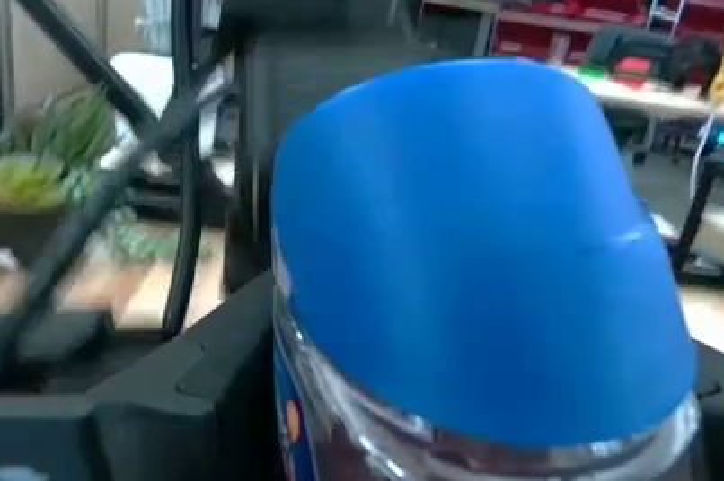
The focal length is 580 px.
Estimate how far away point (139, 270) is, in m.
0.455
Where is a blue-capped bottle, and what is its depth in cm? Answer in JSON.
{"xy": [485, 354], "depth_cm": 5.5}
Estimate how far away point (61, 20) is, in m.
0.472
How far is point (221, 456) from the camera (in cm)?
6.1
